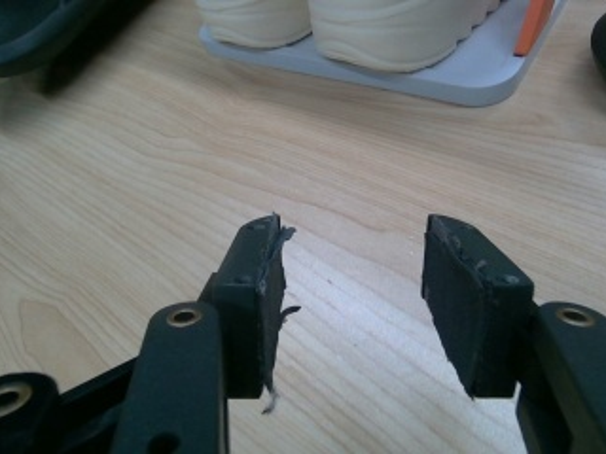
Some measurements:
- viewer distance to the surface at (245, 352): 3.0 inches
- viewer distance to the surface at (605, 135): 7.3 inches
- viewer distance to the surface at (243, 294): 2.9 inches
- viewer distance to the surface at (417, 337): 6.2 inches
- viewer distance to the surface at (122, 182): 10.3 inches
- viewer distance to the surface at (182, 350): 2.5 inches
